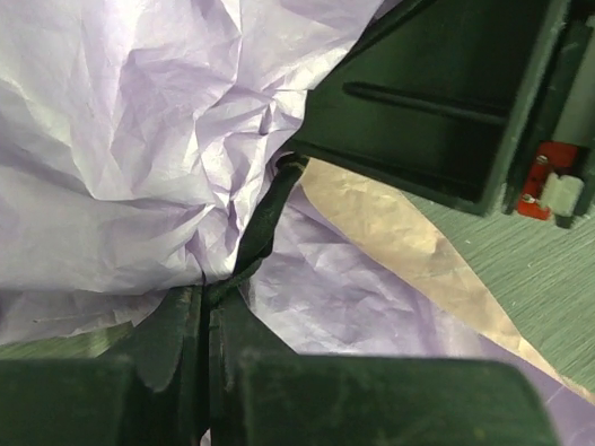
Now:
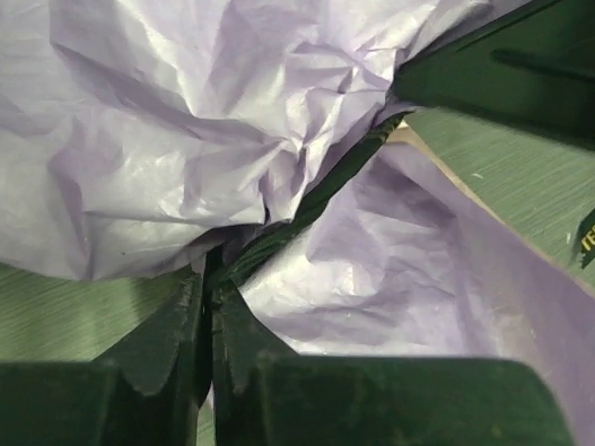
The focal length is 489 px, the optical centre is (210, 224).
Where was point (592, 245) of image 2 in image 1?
out of view
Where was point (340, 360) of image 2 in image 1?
on the gripper
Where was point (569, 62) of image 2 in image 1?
moved
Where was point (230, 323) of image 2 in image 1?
on the gripper
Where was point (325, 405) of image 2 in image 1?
on the gripper
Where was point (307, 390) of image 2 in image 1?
on the gripper
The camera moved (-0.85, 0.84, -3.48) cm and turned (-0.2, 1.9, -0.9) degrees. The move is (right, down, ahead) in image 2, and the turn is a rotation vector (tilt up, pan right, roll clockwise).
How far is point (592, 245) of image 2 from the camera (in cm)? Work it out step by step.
Match in image 1: out of view, so can't triangulate
Estimated depth ≈ 37.5 cm
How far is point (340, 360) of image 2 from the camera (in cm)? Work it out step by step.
Match in image 1: it moves with the camera, so can't triangulate
Estimated depth ≈ 3.5 cm
